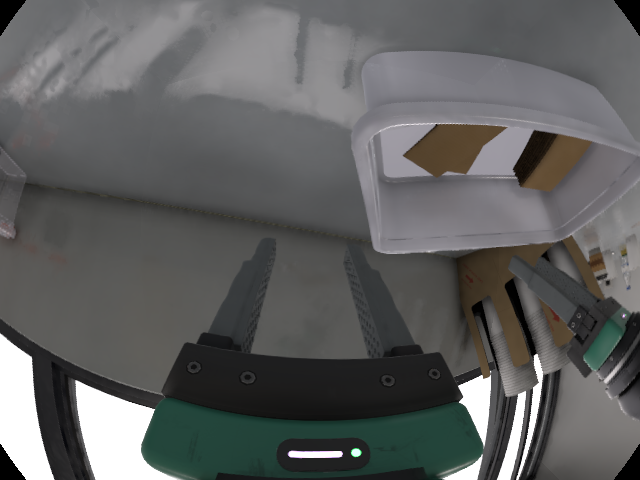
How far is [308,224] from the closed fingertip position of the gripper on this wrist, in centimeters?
22.6

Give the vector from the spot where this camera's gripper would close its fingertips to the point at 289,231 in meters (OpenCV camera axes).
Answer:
(-0.047, -0.023, 0.232)

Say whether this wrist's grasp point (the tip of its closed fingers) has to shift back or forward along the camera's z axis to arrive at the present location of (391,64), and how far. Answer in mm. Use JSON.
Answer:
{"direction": "back", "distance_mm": 67}

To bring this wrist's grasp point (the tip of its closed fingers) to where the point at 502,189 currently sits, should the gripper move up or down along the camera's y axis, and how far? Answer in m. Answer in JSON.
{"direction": "up", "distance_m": 0.070}

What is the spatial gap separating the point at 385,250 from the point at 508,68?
0.200 m

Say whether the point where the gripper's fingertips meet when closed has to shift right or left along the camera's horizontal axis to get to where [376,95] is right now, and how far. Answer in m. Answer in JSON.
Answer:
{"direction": "right", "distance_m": 0.036}

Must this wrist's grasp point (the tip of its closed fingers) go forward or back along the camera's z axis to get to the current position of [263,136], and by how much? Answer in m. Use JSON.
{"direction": "forward", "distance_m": 0.031}

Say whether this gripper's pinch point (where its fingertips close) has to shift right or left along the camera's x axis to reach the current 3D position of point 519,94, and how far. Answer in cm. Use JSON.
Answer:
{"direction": "right", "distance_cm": 11.6}

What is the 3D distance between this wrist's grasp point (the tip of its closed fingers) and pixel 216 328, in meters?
0.101

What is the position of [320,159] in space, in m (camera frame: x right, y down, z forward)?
(0.001, -0.085, 0.231)

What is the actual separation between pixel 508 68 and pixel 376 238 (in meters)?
0.174

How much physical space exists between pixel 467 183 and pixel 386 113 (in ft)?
0.707

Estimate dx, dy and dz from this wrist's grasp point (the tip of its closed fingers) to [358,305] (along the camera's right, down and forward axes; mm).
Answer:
(28, 27, -50)

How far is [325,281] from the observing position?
1.293 feet

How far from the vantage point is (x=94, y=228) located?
265 mm

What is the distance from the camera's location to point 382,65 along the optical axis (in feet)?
0.339

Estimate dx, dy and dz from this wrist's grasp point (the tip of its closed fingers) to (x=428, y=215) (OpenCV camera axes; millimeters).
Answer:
(126, -35, 63)

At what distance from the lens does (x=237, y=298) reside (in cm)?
9.4

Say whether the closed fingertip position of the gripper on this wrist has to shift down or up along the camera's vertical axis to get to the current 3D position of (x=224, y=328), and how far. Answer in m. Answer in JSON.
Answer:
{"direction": "down", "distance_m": 0.025}

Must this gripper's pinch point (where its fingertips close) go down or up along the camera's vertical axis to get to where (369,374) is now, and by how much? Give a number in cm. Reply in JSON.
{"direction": "down", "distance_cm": 2.8}
